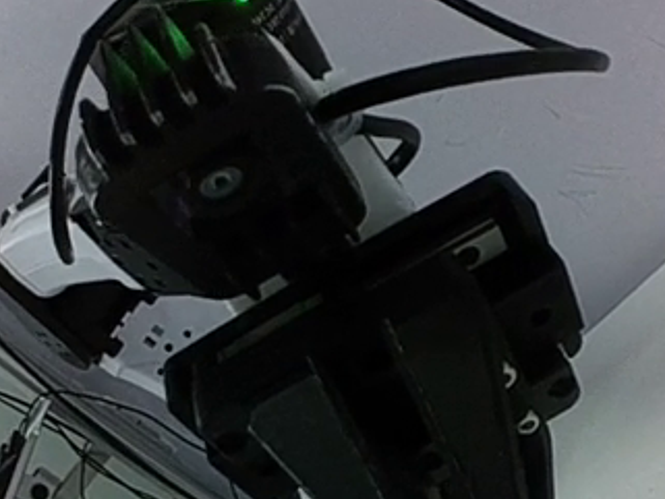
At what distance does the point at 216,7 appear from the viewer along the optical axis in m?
0.199

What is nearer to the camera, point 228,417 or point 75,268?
point 228,417

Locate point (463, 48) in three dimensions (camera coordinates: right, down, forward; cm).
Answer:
(11.4, -18.3, 62.3)

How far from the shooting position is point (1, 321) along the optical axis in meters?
0.733

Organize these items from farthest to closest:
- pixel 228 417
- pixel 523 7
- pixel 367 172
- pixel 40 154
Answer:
pixel 40 154 → pixel 523 7 → pixel 367 172 → pixel 228 417

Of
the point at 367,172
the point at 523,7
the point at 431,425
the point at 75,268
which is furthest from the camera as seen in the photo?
the point at 523,7

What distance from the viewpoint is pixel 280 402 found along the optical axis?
0.151 m

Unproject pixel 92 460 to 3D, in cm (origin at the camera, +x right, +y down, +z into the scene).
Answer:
(-29.3, 24.4, 79.8)

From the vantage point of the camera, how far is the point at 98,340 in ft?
1.616

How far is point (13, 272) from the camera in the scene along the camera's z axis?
43.6 cm

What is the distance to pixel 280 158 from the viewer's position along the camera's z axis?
0.378 ft

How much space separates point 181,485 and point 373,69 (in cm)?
50.4

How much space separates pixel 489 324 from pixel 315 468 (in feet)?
0.158

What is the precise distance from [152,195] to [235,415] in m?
0.067

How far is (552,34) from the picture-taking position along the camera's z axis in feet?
2.013

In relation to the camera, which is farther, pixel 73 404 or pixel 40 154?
pixel 73 404

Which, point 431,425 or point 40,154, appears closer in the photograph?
point 431,425

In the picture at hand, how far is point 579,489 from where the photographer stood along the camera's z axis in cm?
53.7

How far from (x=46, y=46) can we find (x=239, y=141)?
0.618m

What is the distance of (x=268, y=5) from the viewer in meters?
0.201

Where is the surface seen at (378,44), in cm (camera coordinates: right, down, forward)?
(3.8, -18.5, 62.7)

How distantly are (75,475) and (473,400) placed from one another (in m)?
0.807

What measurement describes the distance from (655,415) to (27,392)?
2.219 feet
